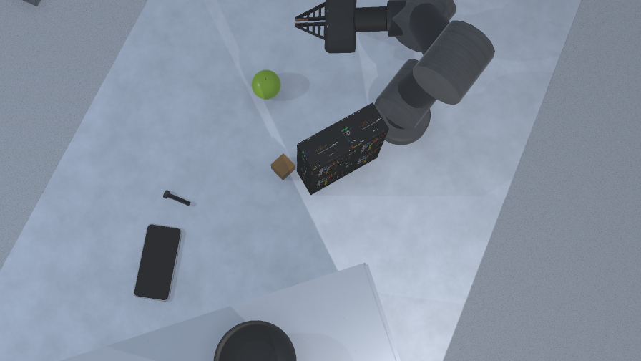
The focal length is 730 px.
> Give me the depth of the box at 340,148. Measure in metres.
The camera is 1.38 m from the box at 340,148.
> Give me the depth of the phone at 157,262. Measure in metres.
The camera is 1.52 m from the phone at 157,262.
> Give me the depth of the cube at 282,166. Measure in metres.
The camera is 1.55 m from the cube at 282,166.
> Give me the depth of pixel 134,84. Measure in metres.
The camera is 1.62 m from pixel 134,84.
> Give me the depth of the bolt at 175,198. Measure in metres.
The camera is 1.55 m from the bolt at 175,198.
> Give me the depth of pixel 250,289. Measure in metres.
The camera is 1.52 m from pixel 250,289.
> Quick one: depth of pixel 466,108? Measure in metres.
Somewhere near 1.63 m.
